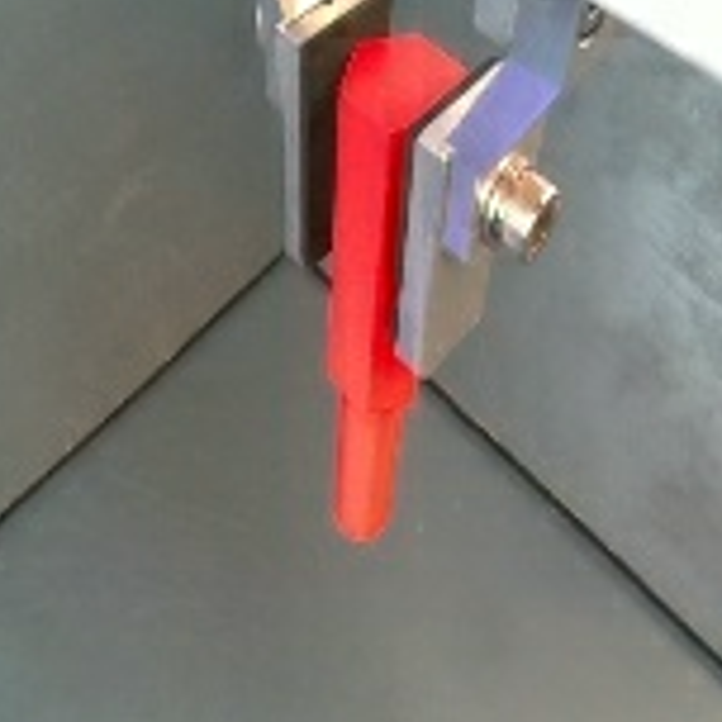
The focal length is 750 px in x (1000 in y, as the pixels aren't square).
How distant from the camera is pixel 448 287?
13.8cm

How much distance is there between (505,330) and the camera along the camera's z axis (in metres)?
0.46

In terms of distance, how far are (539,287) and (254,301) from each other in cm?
18.5

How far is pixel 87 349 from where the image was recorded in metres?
0.43

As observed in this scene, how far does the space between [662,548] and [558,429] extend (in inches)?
2.99

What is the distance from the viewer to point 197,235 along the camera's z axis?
475 millimetres

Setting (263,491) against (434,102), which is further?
(263,491)

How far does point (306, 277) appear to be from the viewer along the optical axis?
0.52m

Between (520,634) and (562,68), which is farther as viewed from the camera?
(520,634)

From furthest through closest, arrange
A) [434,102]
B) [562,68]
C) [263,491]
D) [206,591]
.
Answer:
[263,491], [206,591], [434,102], [562,68]

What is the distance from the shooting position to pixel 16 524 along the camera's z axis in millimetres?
407

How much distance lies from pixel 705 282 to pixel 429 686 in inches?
8.68

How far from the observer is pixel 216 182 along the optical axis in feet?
1.58

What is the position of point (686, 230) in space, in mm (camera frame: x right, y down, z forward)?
(176, -53, 413)

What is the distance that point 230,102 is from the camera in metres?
0.49

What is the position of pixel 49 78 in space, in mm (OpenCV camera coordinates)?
(-174, -118, 415)

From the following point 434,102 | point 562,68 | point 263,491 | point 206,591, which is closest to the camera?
point 562,68

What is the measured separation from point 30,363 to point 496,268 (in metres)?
0.28

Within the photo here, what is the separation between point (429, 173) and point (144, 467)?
35.0 cm

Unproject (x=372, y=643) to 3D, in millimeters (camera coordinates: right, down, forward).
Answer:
(6, 114, 395)

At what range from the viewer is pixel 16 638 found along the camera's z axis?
37.6cm

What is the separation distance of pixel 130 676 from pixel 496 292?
0.27 meters

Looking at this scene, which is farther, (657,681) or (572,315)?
(572,315)
